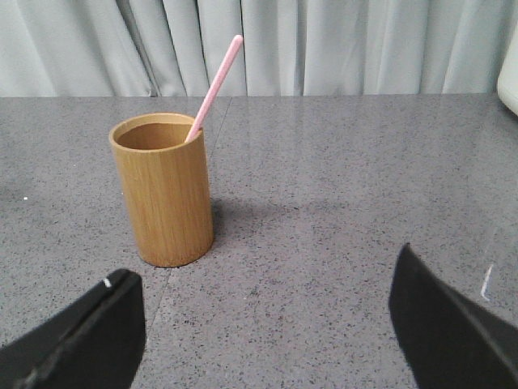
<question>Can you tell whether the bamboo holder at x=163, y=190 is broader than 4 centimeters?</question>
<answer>Yes</answer>
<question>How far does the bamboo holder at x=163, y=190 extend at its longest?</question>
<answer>15.1 centimeters</answer>
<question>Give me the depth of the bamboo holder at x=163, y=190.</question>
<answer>34.6 centimeters</answer>
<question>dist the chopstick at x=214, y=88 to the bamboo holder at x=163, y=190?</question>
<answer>9.8 centimeters</answer>
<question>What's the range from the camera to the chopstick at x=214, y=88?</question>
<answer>33.5 centimeters</answer>
